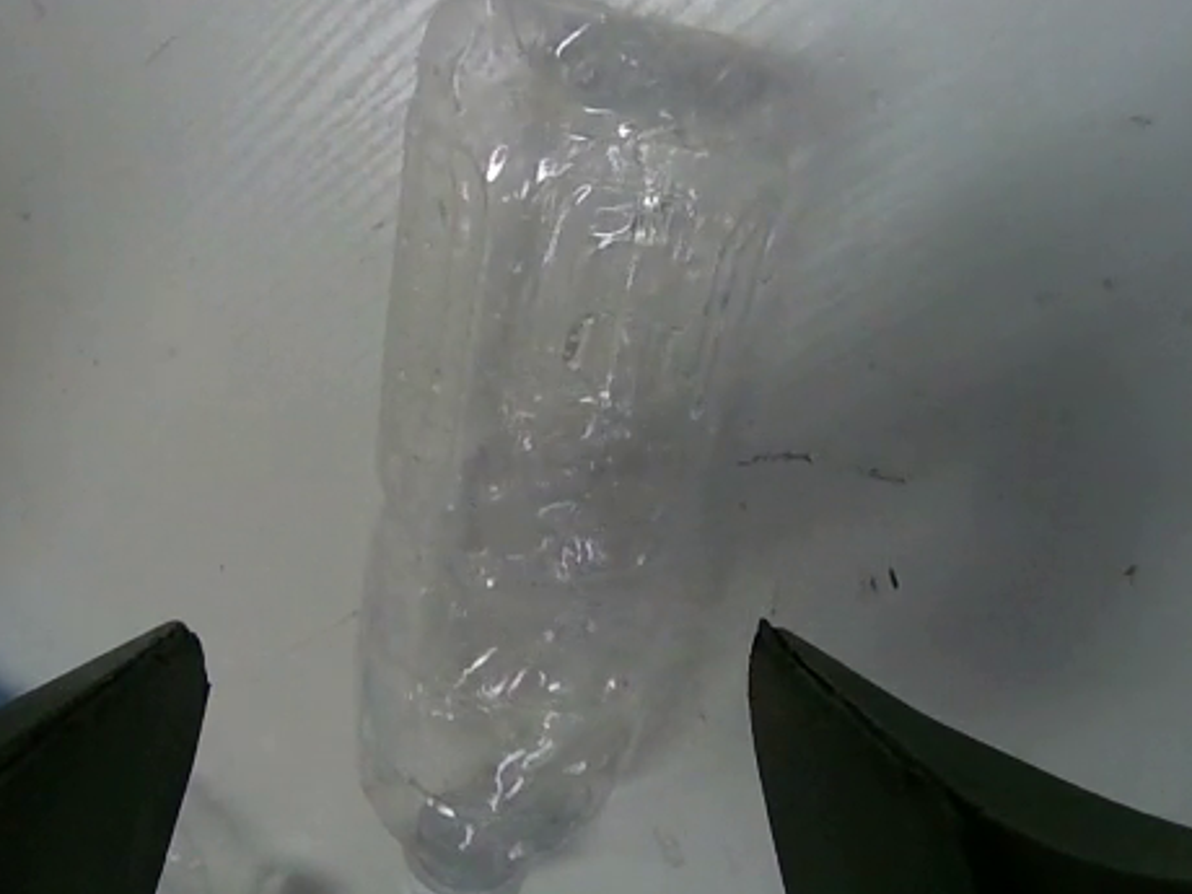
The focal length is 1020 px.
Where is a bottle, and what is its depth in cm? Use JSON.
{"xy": [597, 154], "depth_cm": 20.4}
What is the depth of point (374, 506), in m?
0.254
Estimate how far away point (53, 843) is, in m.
0.102
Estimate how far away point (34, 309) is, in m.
0.258
